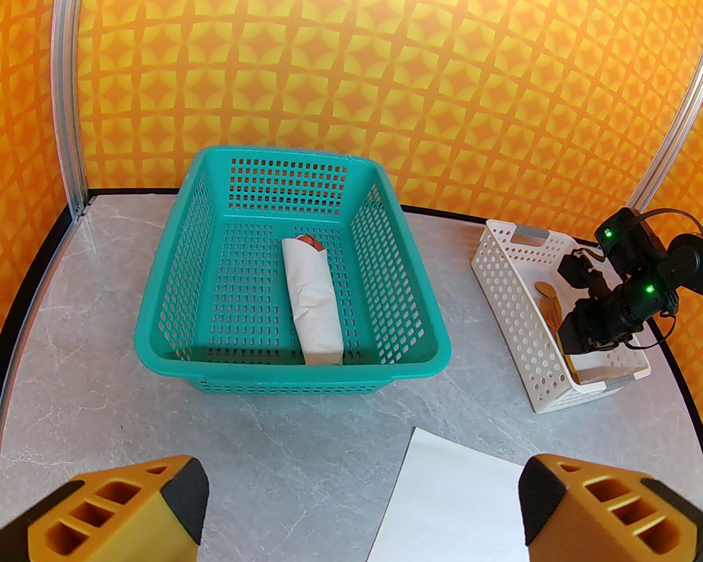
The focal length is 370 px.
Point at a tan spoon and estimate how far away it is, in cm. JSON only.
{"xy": [555, 309], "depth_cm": 54.1}
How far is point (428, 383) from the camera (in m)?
0.405
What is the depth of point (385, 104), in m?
0.509
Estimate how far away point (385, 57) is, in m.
0.450
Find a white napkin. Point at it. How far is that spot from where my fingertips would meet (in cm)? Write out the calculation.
Where the fingertips would meet: pixel (334, 461), depth ≈ 9.2 cm
White napkin: pixel (311, 290), depth ≈ 41.6 cm
Forward = object depth − fingertip depth = 41.6 − 9.2 = 32.4 cm
Right of the fingertips ≈ -4.3 cm
Down from the fingertips ≈ -4.8 cm
Straight-line distance = √(forward² + right² + down²) = √(32.4² + (-4.3)² + (-4.8)²) = 33.0 cm
